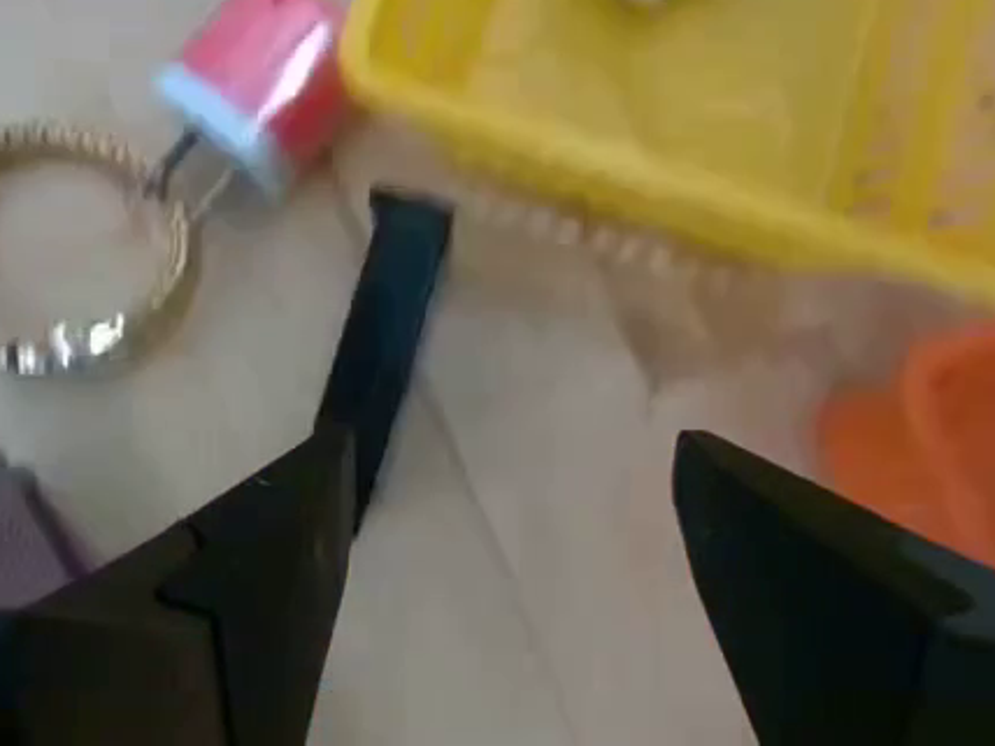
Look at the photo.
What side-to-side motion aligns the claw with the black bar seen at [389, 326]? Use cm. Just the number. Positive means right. -2.1
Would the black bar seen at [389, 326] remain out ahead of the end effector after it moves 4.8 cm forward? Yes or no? No.
